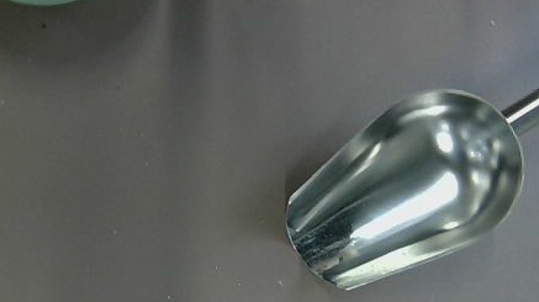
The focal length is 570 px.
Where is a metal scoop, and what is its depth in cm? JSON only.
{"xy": [408, 185], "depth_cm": 35.4}
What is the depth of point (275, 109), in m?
0.380
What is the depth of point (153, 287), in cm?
37.9
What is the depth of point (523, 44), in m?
0.379
